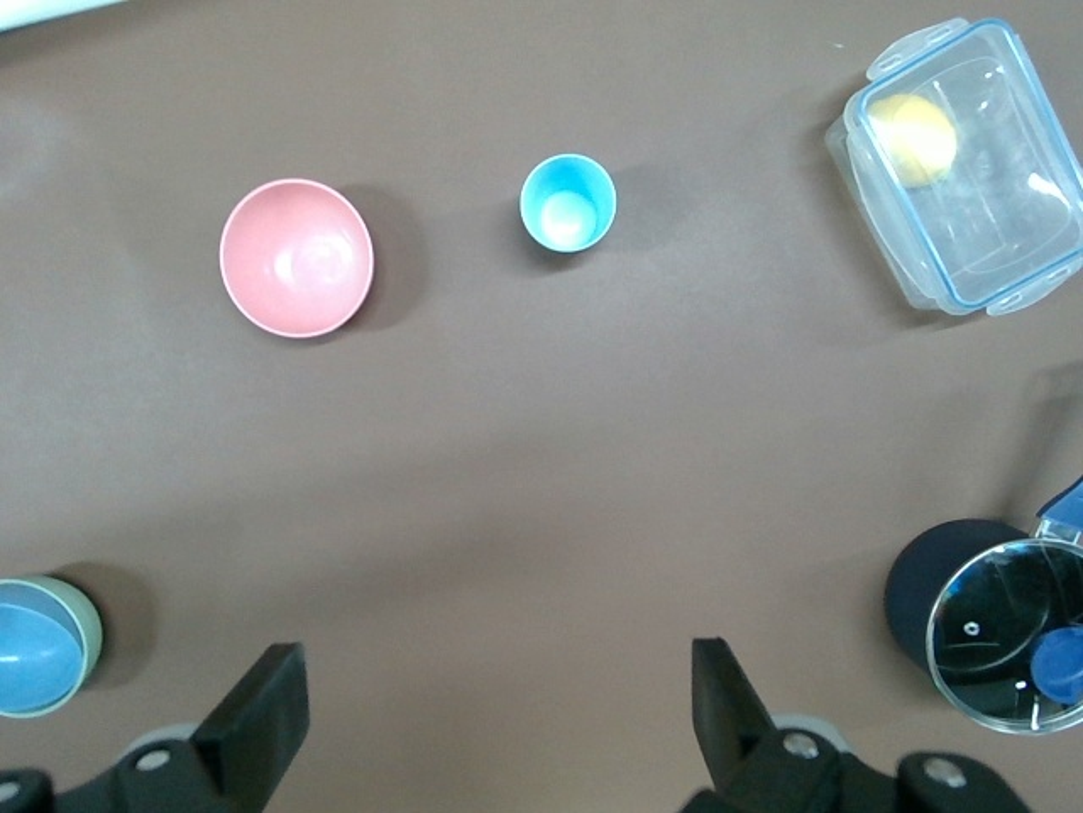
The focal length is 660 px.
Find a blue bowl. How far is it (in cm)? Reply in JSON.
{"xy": [569, 193], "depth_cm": 59.4}
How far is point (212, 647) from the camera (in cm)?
66.1
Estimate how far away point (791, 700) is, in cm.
64.5
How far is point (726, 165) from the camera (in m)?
0.594
